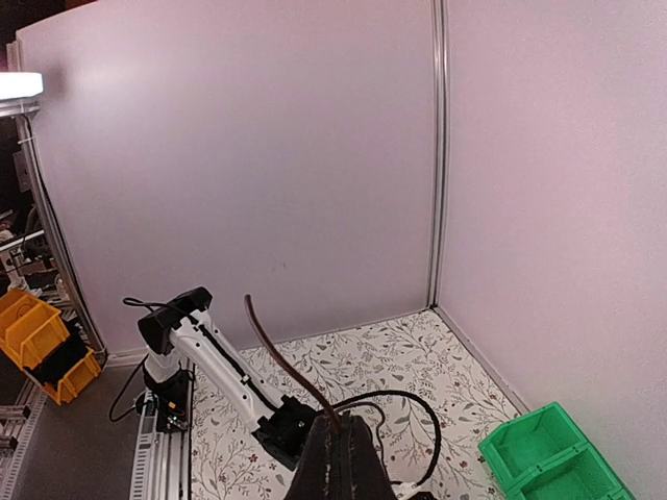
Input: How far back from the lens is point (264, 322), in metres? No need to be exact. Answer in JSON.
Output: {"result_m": 0.98}
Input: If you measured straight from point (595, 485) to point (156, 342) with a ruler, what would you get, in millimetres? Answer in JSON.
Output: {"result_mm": 798}
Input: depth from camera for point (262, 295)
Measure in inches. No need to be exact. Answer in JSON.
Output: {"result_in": 37}
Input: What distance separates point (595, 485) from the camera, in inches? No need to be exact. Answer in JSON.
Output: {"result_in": 17}
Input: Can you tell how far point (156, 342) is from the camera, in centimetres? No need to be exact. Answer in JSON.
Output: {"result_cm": 46}
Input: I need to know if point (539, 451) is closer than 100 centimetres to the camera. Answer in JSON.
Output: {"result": true}
